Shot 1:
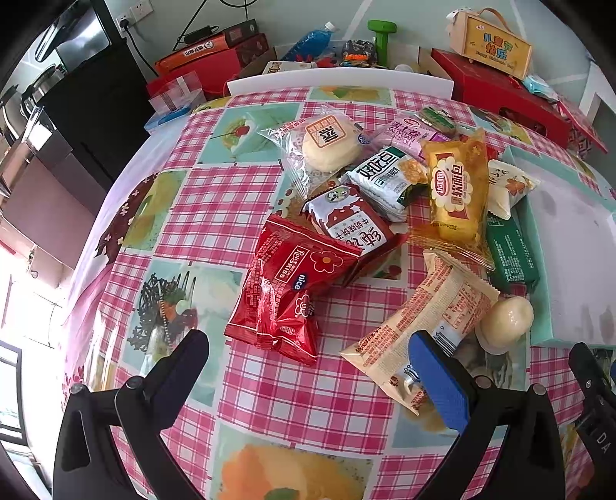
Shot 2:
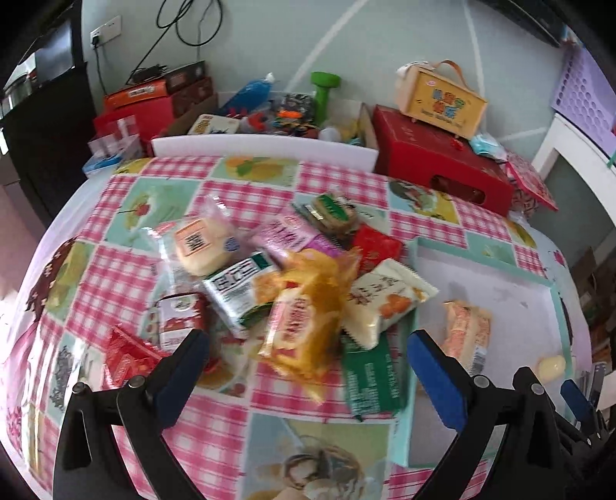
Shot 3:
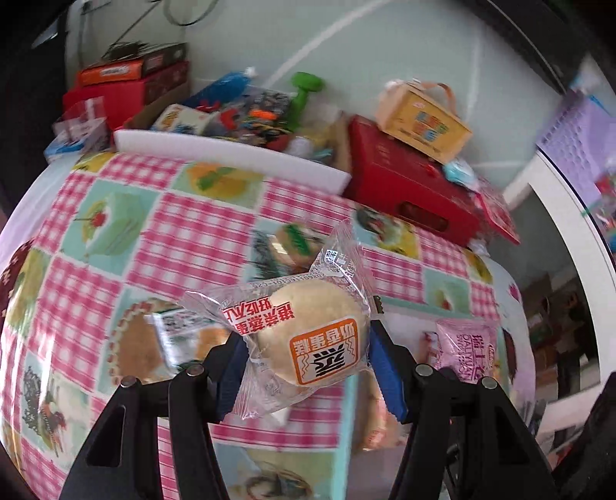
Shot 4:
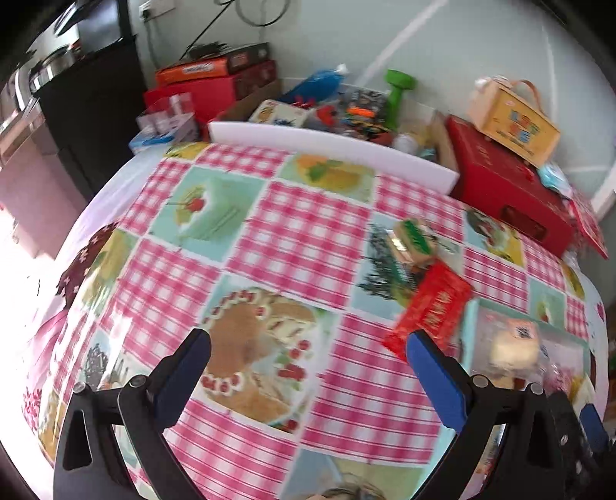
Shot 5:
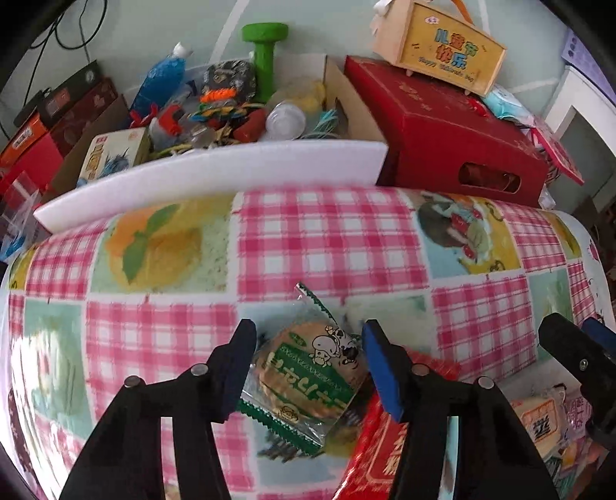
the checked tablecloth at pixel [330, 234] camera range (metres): 0.153
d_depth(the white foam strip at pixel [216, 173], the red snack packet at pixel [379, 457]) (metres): 0.065
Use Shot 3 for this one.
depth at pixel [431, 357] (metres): 0.248
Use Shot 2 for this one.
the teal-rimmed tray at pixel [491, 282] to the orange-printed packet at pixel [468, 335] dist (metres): 0.138
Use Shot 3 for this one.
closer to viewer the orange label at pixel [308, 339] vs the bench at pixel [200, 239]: orange label
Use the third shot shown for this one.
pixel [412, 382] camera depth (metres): 0.069
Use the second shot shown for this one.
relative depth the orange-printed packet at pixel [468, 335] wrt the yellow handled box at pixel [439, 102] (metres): -0.223
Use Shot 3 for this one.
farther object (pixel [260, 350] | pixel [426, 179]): pixel [426, 179]
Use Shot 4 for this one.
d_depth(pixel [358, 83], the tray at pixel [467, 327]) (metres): 0.268
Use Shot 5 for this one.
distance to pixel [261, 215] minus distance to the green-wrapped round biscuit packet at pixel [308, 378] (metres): 0.053
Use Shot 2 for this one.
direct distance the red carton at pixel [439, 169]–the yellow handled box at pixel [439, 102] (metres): 0.201
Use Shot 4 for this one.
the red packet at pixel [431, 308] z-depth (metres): 0.205
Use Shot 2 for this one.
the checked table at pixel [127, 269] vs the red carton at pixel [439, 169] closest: checked table
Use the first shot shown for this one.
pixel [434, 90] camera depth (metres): 0.273
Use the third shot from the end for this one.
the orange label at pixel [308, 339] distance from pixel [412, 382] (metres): 0.044
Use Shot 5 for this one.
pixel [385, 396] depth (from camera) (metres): 0.076
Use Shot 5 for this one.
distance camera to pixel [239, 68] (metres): 0.265
